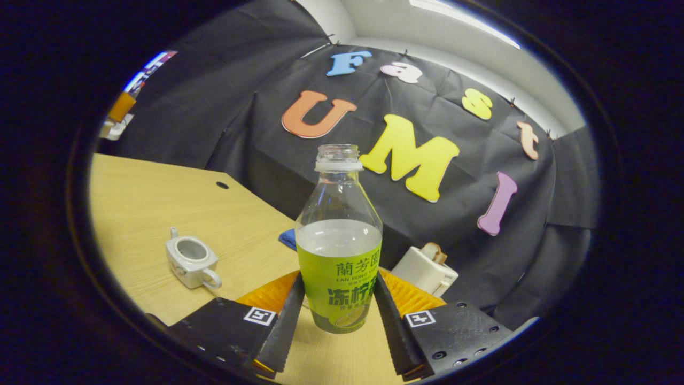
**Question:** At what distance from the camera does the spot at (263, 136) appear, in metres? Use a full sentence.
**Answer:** The z-distance from the camera to the spot at (263, 136) is 0.697m.

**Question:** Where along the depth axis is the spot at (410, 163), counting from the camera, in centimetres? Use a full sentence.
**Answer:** In this image, the depth of the spot at (410, 163) is roughly 68.3cm.

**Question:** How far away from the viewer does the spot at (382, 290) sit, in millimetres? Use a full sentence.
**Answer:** From the viewpoint of this photo, the spot at (382, 290) is 108mm away.

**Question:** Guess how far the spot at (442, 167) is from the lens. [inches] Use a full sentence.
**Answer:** The spot at (442, 167) sits 25.6in from the camera.

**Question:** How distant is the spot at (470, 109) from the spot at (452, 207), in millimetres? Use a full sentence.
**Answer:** A string stretched from the spot at (452, 207) to the spot at (470, 109) would measure 656mm.

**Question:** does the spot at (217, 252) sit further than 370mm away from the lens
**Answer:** no

